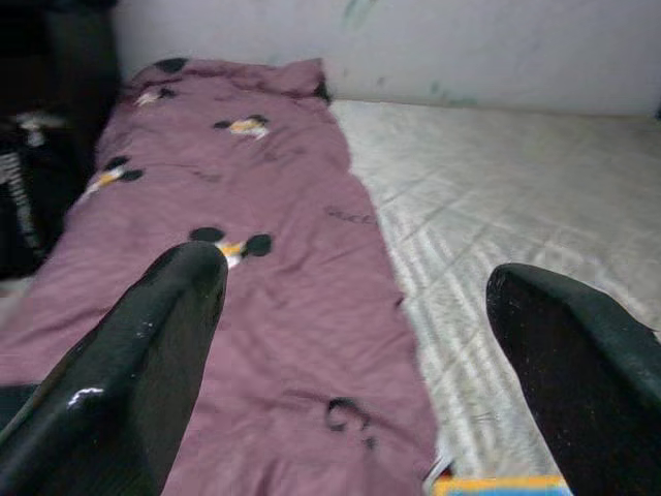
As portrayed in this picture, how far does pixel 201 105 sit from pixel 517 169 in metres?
0.796

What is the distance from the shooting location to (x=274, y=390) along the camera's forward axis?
0.434m

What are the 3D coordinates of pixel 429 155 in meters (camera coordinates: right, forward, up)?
(0.237, 1.036, 0.228)

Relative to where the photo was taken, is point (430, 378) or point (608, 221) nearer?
point (430, 378)

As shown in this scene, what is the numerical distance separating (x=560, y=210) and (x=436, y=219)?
0.291 metres

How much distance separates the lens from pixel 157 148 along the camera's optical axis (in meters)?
0.848

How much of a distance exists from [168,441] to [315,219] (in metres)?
0.625

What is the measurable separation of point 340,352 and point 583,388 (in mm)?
425

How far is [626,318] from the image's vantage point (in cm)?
6.8

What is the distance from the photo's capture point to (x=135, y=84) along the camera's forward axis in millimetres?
1144

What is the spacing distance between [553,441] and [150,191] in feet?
2.481

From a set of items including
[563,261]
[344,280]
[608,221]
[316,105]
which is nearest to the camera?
[344,280]

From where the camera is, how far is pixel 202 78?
1.175m

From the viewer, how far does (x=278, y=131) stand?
0.975 meters

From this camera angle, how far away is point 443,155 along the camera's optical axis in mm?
1046

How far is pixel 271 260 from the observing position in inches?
23.77

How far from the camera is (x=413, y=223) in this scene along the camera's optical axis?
0.768 m

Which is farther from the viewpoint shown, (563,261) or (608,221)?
(608,221)

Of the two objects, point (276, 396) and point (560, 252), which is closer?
point (276, 396)

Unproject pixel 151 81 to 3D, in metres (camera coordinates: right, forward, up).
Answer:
(-0.495, 1.140, 0.454)

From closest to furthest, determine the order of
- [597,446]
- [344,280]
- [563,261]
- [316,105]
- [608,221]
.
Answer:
[597,446], [344,280], [563,261], [608,221], [316,105]

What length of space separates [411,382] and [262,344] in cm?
17.1

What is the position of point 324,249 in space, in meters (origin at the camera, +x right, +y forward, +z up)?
(-0.012, 0.631, -0.003)
